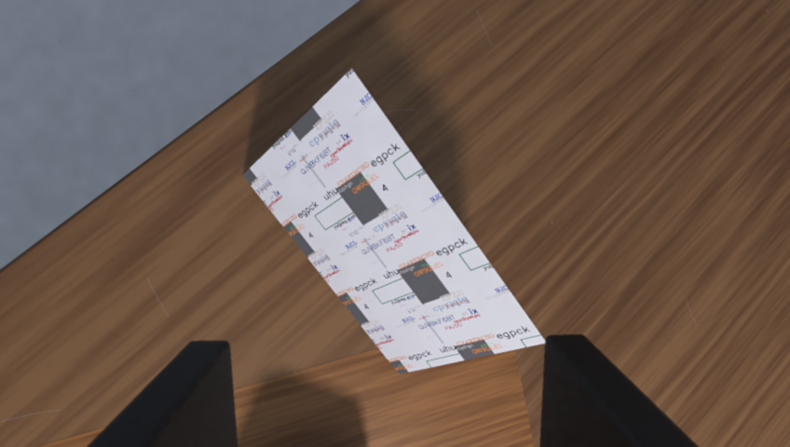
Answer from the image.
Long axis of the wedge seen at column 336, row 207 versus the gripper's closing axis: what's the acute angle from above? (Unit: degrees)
53 deg.

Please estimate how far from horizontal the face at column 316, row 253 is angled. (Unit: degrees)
54 deg.

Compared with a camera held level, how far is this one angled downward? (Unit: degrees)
75 deg.

